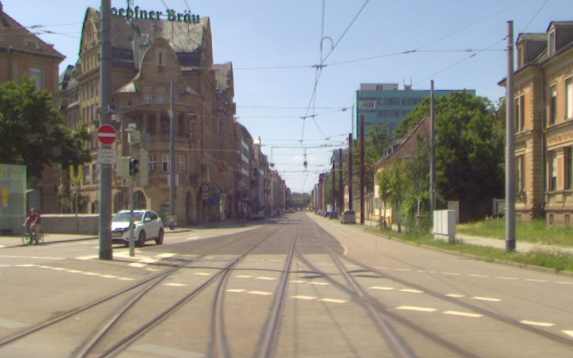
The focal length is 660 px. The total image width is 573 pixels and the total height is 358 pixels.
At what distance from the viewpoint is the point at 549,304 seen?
1101cm

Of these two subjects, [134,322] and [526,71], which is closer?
[134,322]

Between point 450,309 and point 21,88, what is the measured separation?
158 feet

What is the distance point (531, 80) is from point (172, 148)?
31.0 m

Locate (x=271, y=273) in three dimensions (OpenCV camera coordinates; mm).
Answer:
(-352, 2237, 16024)

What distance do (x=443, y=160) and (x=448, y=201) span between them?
367 centimetres

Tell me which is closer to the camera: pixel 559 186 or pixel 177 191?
pixel 559 186

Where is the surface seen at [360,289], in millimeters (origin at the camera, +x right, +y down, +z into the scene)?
(1465, 2099, 12976)

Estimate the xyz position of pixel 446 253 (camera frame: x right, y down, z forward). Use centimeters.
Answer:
(622, 280, 2541)

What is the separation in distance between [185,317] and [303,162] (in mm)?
49489

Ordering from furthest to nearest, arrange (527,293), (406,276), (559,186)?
(559,186) > (406,276) > (527,293)

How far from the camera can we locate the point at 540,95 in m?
45.1

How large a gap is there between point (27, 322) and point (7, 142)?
44531 mm

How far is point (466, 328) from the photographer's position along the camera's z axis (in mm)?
8396

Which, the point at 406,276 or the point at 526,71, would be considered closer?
the point at 406,276

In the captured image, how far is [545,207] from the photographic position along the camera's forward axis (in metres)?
44.4

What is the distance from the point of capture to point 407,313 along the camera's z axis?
31.9 ft

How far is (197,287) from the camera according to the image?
1329cm

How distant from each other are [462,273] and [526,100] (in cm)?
3279

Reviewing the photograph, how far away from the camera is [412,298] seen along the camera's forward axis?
1127cm

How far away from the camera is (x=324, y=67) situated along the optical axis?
1968 cm

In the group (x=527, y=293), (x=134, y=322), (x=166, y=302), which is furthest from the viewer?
(x=527, y=293)

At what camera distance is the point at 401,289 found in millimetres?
12718
